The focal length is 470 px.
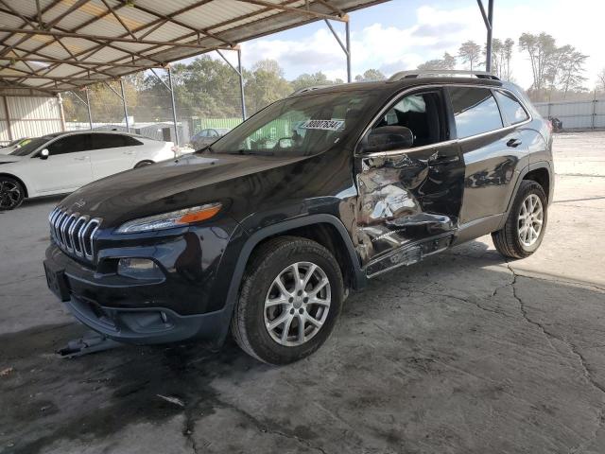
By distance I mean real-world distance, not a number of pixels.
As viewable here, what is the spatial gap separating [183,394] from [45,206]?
28.6 ft

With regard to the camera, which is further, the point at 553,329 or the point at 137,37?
the point at 137,37

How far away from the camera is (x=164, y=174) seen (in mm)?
3143

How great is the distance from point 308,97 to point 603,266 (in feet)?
10.6

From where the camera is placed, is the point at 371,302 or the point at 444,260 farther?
the point at 444,260

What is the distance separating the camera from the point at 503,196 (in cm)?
422

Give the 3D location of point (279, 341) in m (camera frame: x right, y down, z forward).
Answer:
(-0.14, 0.69, 2.82)

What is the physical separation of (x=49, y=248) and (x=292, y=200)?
181 cm

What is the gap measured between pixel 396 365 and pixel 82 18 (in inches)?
573

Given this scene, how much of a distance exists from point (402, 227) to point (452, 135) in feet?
3.12

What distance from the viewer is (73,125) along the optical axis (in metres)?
38.2

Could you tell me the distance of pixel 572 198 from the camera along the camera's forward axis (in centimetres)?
788

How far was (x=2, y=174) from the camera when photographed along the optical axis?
9227 mm

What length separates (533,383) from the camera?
2.62m

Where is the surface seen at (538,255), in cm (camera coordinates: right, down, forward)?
(246, 30, 492)

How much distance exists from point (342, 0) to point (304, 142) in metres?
8.88

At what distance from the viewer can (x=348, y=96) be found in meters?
3.62

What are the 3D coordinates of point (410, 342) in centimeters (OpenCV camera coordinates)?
(72, 78, 315)

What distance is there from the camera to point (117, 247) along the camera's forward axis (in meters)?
2.46

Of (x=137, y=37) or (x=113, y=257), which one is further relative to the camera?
(x=137, y=37)

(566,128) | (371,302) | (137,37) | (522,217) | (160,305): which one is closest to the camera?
(160,305)

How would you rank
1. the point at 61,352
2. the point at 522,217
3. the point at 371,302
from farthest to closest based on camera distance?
the point at 522,217 > the point at 371,302 > the point at 61,352

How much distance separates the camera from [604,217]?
642cm
